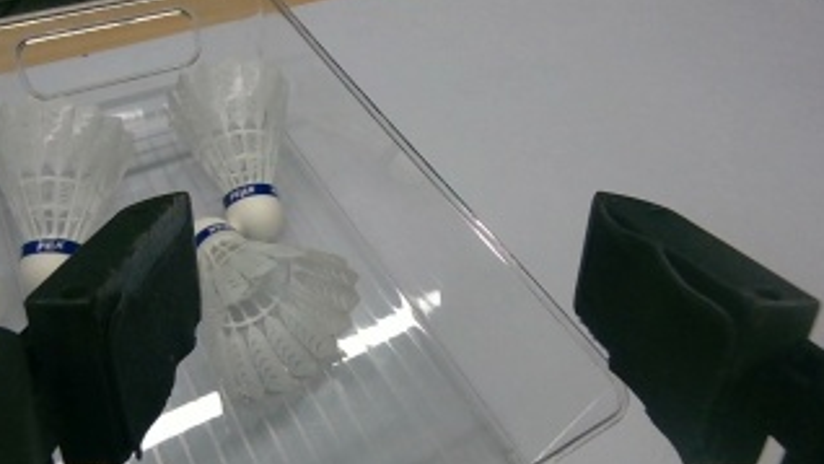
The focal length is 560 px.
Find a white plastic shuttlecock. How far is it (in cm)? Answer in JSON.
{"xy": [60, 151], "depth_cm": 23.3}
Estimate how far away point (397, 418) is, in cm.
22.5
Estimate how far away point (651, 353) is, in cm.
8.7
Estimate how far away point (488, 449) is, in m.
0.220
